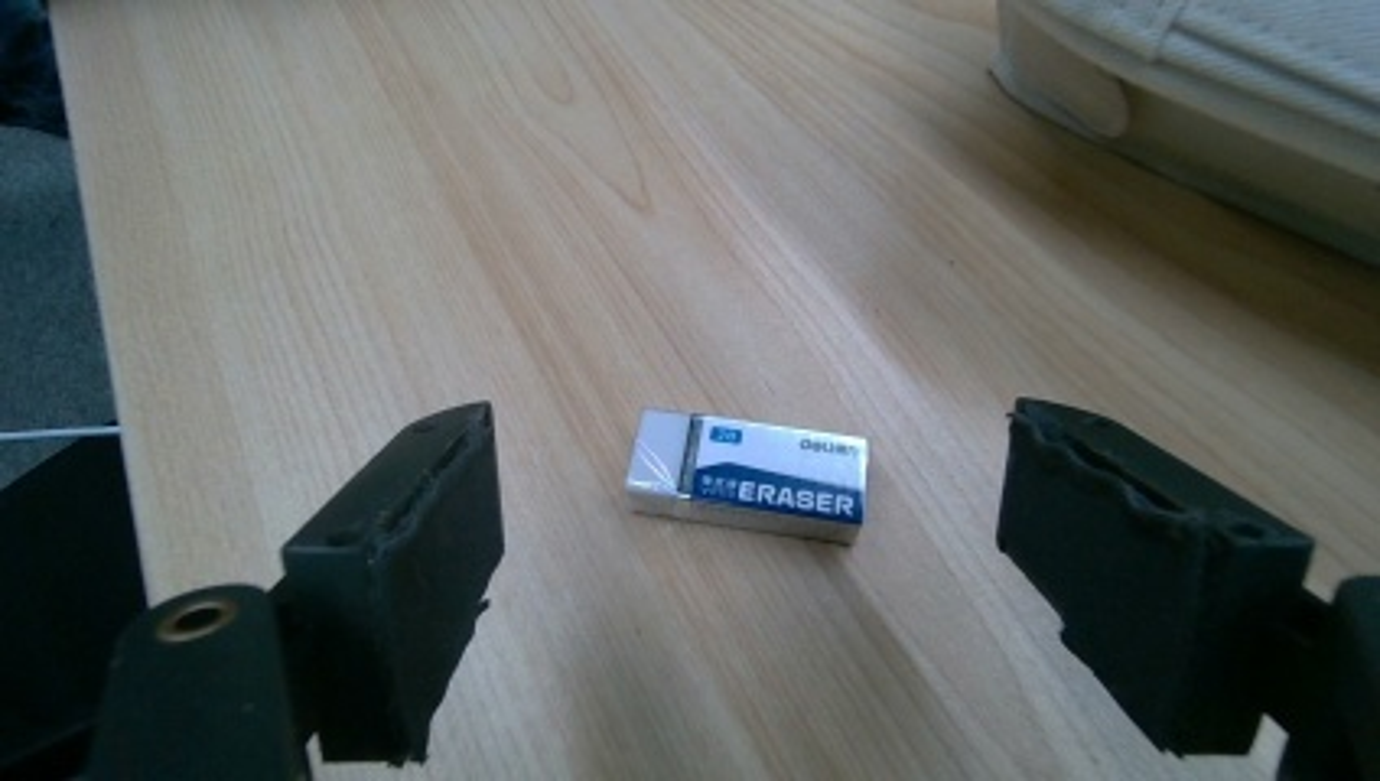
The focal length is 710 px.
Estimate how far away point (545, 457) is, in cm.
14.1
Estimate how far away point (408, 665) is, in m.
0.067
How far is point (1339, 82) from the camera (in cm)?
9.8
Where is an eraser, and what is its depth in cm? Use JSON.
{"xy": [720, 470], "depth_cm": 12.6}
